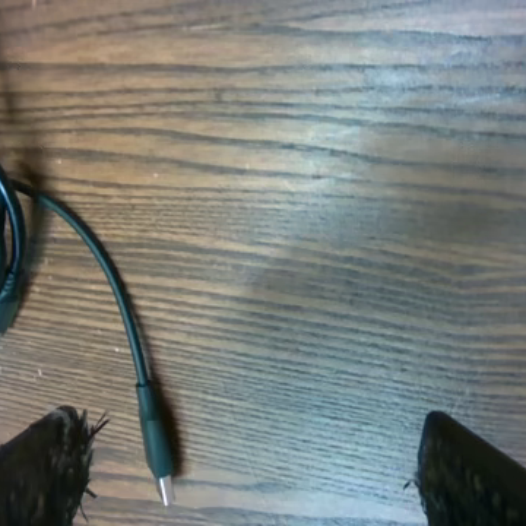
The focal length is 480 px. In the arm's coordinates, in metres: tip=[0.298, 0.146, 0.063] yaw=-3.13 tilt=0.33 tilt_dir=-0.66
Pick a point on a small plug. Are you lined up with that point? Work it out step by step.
Small plug: at (158, 453)
Going straight down, the gripper lands at: (317, 315)
Gap right in the image ≈ -0.063 m
Gap up in the image ≈ -0.063 m
Image right, in the arm's axes = (cos(yaw), sin(yaw)) = (cos(-3.13), sin(-3.13)) = (-1.000, -0.012)
Image up, in the arm's axes = (-sin(yaw), cos(yaw)) = (0.012, -1.000)
Move = gap right × image right + gap up × image up = -0.063 × (-1.000, -0.012) + (-0.063) × (0.012, -1.000) = (0.062, 0.064) m
Target = tip + move = (0.298, 0.146) + (0.062, 0.064) = (0.360, 0.210) m
Distance to move = √(0.062² + 0.064²) = 0.089 m
Lined up (within 0.02 m)? 0.089 ≥ 0.02, so no
